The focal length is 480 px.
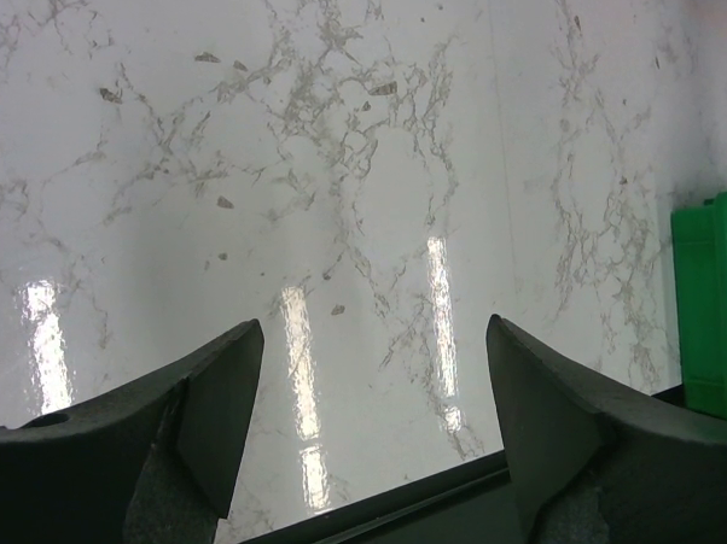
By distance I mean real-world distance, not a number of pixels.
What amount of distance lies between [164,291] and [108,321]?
3.4 cm

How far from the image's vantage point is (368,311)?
1.132 ft

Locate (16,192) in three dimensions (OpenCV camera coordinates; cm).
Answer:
(-18.4, -4.2, 25.4)

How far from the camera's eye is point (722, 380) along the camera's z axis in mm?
472

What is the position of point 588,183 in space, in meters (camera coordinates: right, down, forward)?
(0.219, -0.086, 0.451)

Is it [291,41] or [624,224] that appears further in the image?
[624,224]

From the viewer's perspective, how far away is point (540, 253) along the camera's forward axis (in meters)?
0.421

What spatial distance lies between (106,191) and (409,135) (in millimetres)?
211

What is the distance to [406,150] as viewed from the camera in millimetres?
361

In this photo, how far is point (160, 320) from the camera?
28.4 centimetres

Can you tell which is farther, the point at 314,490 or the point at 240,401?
the point at 314,490

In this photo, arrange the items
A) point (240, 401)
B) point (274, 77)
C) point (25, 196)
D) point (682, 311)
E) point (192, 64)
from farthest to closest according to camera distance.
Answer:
point (682, 311)
point (274, 77)
point (192, 64)
point (25, 196)
point (240, 401)

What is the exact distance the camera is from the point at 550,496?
9.4 centimetres

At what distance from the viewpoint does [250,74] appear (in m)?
0.310

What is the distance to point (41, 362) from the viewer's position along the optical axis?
0.846 feet

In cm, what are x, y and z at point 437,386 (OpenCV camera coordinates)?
(5.8, 9.0, 37.0)

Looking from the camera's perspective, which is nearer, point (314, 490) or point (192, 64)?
point (192, 64)

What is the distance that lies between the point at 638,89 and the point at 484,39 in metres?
0.209

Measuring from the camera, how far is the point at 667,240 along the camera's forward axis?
19.96 inches

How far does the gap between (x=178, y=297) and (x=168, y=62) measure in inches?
5.63

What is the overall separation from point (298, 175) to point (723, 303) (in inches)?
17.22

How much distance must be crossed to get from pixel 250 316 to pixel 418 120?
7.71 inches

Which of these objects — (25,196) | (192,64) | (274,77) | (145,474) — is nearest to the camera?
(145,474)
